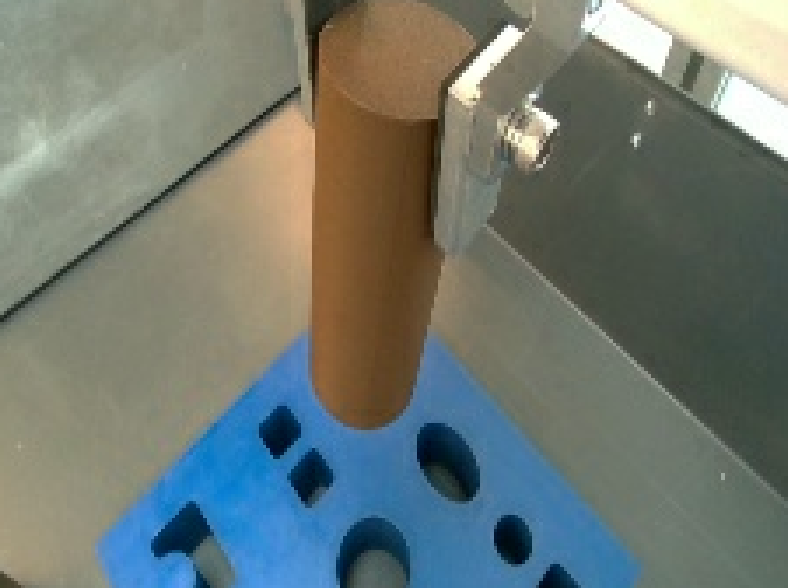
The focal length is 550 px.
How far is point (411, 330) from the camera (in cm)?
16.2
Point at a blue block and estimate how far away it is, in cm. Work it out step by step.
Location: (513, 582)
Opposite edges: (110, 528), (604, 528)
Apparent size = 604 - 110 = 494 px
True size ≈ 29.8 cm
Depth = focal length × true size / apparent size = 550 × 29.8 / 494 = 33.2 cm
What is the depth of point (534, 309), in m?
0.45
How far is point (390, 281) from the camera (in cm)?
14.5
